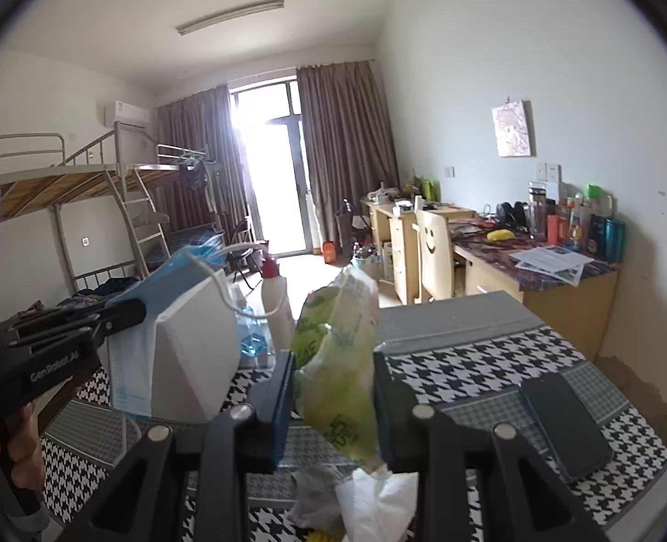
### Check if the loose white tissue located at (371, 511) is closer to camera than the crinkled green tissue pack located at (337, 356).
No

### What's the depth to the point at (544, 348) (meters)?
0.4 m

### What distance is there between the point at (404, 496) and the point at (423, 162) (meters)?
2.9 m

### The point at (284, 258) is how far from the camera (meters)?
4.0 m

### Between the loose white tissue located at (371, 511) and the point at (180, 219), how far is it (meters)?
4.3 m

